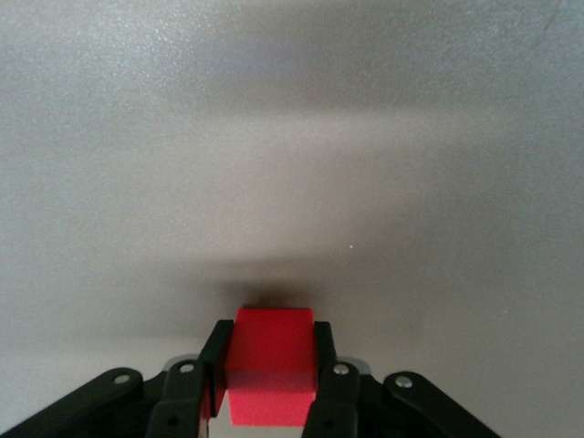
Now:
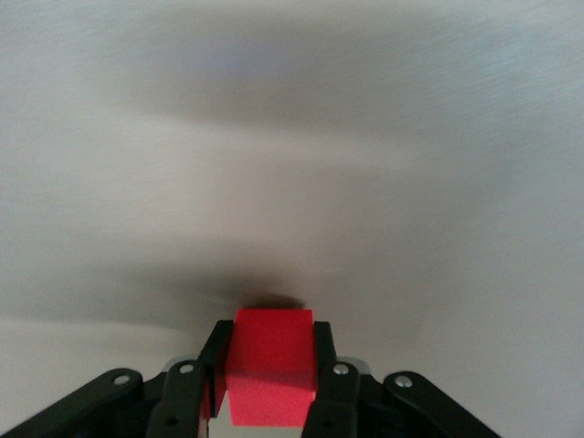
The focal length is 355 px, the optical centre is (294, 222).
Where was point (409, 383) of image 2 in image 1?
on the gripper
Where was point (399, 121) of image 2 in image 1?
[379, 65]
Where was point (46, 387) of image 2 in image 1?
hidden
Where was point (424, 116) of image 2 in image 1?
[406, 51]
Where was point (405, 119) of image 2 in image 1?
[385, 61]
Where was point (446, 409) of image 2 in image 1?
on the gripper
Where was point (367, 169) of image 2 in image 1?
[359, 125]
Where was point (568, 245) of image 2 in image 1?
out of view
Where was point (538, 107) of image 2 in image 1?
[545, 0]
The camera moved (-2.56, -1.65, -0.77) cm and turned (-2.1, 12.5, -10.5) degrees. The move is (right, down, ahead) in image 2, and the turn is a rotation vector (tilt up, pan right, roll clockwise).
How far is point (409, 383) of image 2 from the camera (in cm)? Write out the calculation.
Same point in image 1: it moves with the camera, so can't triangulate
Estimated depth ≈ 10.7 cm
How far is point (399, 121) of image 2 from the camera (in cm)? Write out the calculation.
Same point in image 1: (379, 65)
Lens distortion: small
Without the rotation = (379, 65) rotated by (2.1, -12.5, 10.5) degrees = (329, 66)
Disparity in x = 329 − 399 = -70 px
Pixels from centre = 329 − 294 = 35 px
Depth = (focal length × move right − pixels from centre × move ahead) ÷ disparity = (355 × (-2.56) − 35 × (-0.77)) ÷ (-70) = (-908.8 − (-26.95)) ÷ (-70) = -881.85 ÷ (-70) = 12.6 cm
